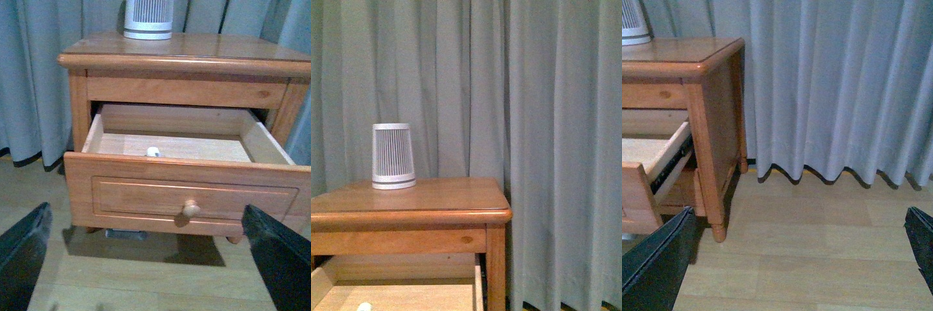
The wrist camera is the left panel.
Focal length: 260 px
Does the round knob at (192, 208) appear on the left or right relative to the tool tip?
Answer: right
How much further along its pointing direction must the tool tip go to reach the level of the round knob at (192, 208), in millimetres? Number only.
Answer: 216
